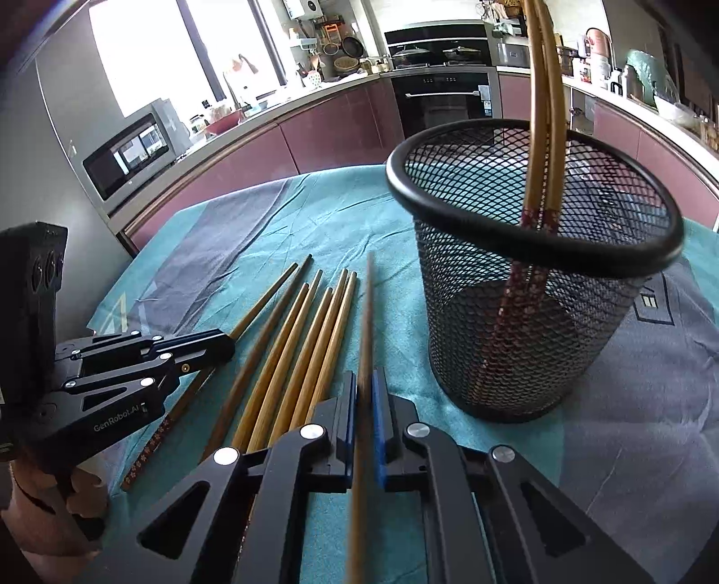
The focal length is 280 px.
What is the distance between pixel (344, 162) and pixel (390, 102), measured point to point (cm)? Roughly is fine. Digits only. 94
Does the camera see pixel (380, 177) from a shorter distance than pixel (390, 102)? yes
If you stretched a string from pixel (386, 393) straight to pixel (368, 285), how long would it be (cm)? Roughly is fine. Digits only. 9
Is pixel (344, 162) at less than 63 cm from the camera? no
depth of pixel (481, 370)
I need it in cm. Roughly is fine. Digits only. 9
